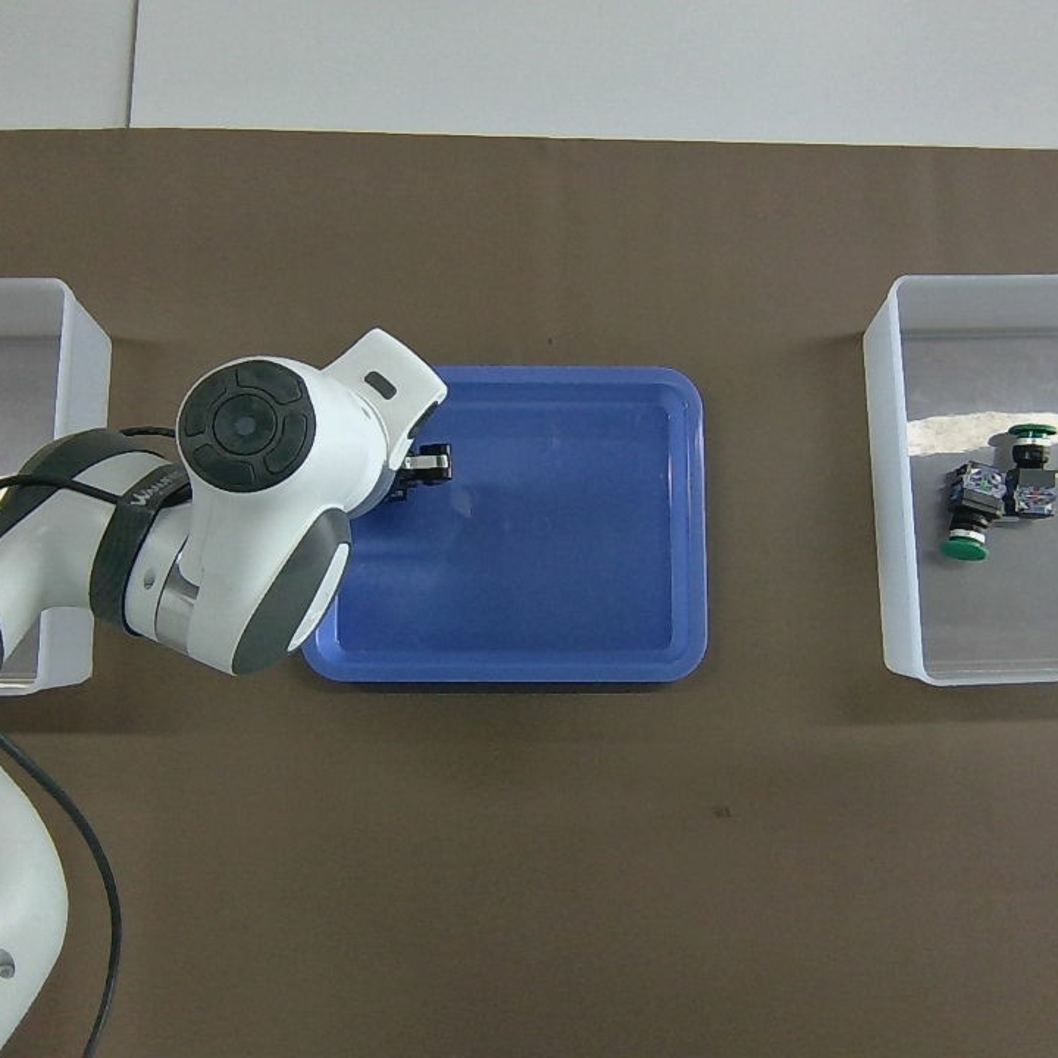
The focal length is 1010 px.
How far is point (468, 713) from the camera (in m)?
0.858
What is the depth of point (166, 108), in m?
0.931
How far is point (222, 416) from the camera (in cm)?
52.3
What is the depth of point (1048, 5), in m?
0.964
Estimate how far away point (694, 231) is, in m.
0.922
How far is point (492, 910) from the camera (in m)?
0.839
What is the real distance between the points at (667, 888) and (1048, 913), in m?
0.319
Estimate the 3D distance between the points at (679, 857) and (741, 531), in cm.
28.4
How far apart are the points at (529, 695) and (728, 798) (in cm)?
18.9
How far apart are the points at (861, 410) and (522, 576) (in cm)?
33.7
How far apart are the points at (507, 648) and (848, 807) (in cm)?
31.9
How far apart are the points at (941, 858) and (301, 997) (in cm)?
54.4
